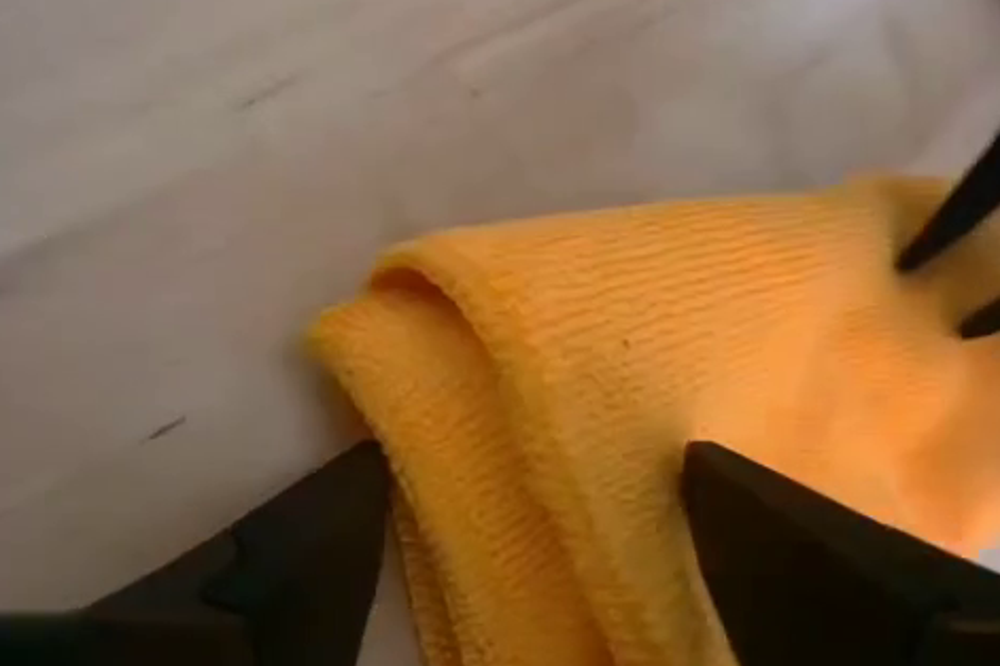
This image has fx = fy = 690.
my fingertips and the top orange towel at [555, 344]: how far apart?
approx. 2.2 centimeters
